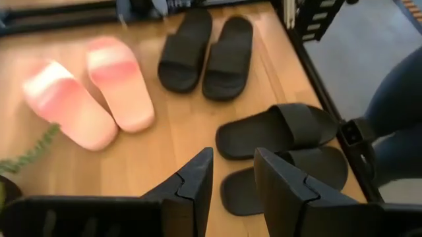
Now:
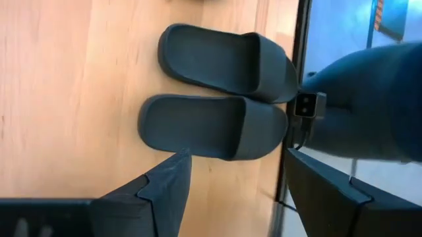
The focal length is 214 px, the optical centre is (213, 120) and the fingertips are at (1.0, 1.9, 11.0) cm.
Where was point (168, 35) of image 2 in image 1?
[219, 135]
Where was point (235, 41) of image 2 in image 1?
[266, 116]
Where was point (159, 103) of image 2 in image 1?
[230, 180]
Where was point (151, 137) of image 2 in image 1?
[235, 207]
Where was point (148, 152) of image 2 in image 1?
[238, 221]
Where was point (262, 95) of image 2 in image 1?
[302, 143]
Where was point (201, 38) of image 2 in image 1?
[240, 126]
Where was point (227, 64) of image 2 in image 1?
[266, 134]
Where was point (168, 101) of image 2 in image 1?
[237, 175]
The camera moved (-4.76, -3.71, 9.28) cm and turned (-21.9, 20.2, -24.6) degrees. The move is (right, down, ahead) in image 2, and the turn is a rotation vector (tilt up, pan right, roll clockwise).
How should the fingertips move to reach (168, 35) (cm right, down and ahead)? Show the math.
Match in image 1: (219, 135)
Lens distortion: small
With the camera's turn undone = (219, 135) rotated by (21.9, -20.2, 24.6) degrees = (152, 35)
Parallax in x = 152 − 168 = -16 px
Pixels from centre = 152 − 213 = -61 px
Depth = (focal length × move right − pixels from centre × move ahead) ÷ parallax = (214 × (-4.76) − (-61) × 9.28) ÷ (-16) = (-1018.64 − (-566.08)) ÷ (-16) = -452.56 ÷ (-16) = 28.3 cm
Right of the camera = (x − centre x) × depth ÷ focal length = (168 − 213) × 28.3 ÷ 214 = -6.0 cm
Down from the camera = (y − centre y) × depth ÷ focal length = (35 − 120) × 28.3 ÷ 214 = -11.2 cm
Offset = (right, down, depth) − fingertips = (-6.0, -11.2, 28.3) − (1.0, 1.9, 11.0) = (-7.0, -13.1, 17.3) cm
Between the fingers? no
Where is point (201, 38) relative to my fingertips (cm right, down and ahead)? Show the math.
Match in image 1: (240, 126)
Lens distortion: small
With the camera's turn undone = (240, 126) rotated by (21.9, -20.2, 24.6) degrees = (178, 37)
Parallax in x = 178 − 201 = -23 px
Pixels from centre = 178 − 213 = -35 px
Depth = (focal length × move right − pixels from centre × move ahead) ÷ parallax = (214 × (-4.76) − (-35) × 9.28) ÷ (-23) = (-1018.64 − (-324.8)) ÷ (-23) = -693.84 ÷ (-23) = 30.2 cm
Right of the camera = (x − centre x) × depth ÷ focal length = (201 − 213) × 30.2 ÷ 214 = -1.7 cm
Down from the camera = (y − centre y) × depth ÷ focal length = (38 − 120) × 30.2 ÷ 214 = -11.6 cm
Offset = (right, down, depth) − fingertips = (-1.7, -11.6, 30.2) − (1.0, 1.9, 11.0) = (-2.7, -13.5, 19.2) cm
Between the fingers? no
